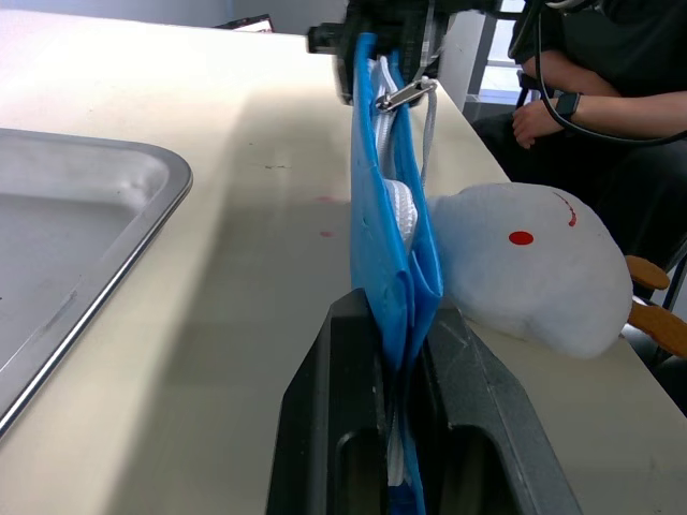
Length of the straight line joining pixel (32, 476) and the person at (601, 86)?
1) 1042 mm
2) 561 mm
1)
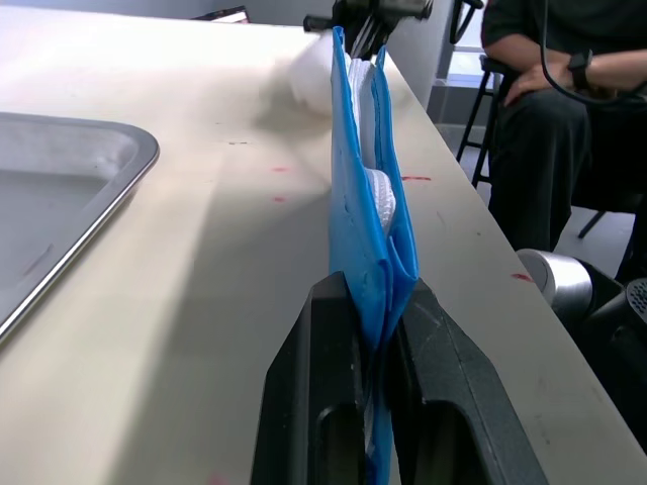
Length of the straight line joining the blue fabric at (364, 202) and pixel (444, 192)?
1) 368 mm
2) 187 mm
2)
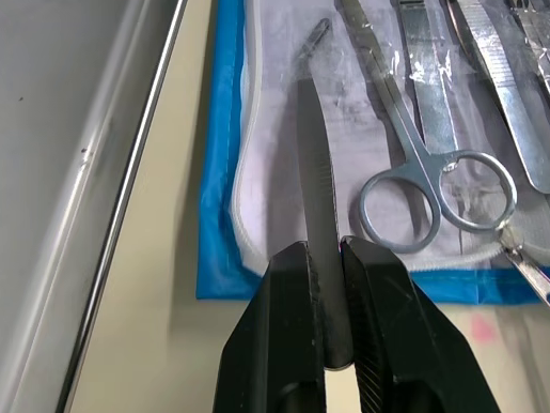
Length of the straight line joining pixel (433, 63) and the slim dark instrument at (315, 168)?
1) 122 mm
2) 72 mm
2)
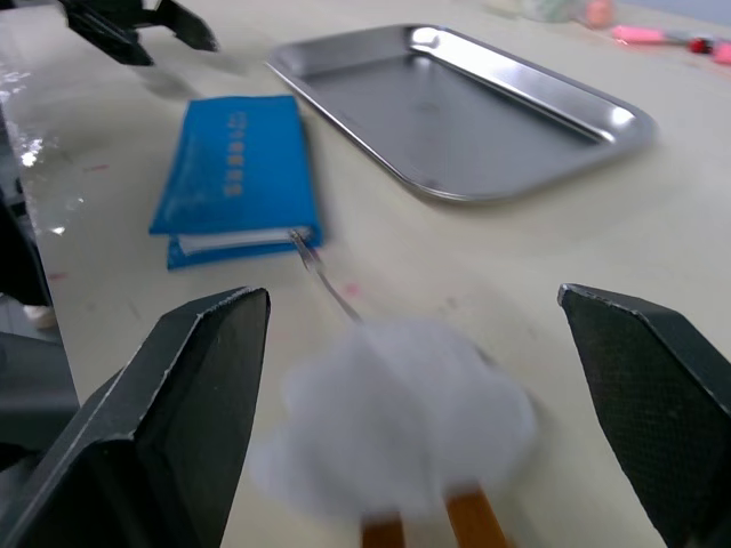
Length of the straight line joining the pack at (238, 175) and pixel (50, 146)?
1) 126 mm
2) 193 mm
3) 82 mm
2)
